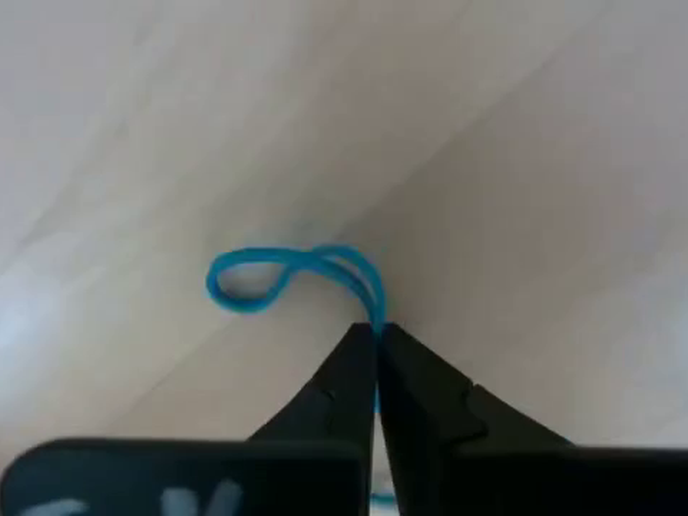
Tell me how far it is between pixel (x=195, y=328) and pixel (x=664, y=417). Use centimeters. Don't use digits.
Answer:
Twelve centimetres.
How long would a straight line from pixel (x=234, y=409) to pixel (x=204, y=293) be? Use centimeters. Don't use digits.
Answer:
Three centimetres.
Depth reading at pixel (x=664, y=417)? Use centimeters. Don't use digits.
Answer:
Twelve centimetres.
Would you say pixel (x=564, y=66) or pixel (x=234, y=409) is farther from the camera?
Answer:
Pixel (x=234, y=409).
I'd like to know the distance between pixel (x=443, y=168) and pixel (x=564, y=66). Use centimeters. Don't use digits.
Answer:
Three centimetres.
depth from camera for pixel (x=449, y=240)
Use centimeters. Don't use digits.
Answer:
Ten centimetres.
